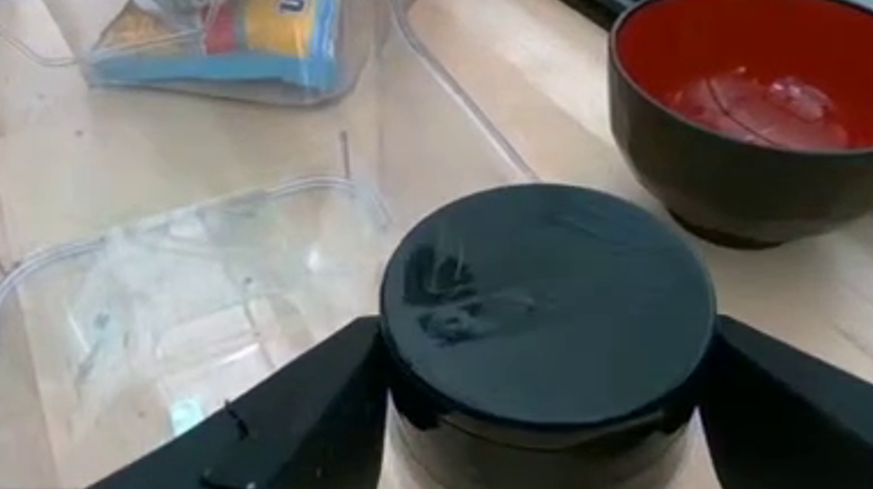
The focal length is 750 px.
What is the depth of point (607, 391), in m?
0.09
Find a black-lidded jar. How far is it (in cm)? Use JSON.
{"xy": [547, 295], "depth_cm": 9.8}
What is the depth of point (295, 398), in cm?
7.7
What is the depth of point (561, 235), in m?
0.10
